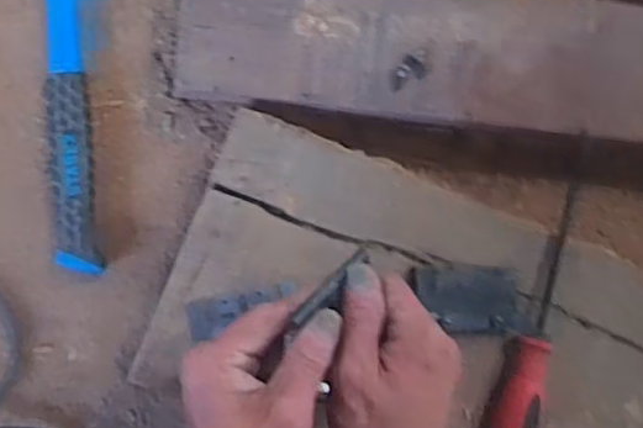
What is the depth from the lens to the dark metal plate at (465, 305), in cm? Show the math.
Edge pixels: (415, 295), (522, 295)
True size across the view ≈ 8.0 cm
Apparent size = 522 - 415 = 107 px
Focal length ≈ 720 px
Distance from the camera = focal length × true size / apparent size = 720 × 8.0 / 107 = 53.8 cm
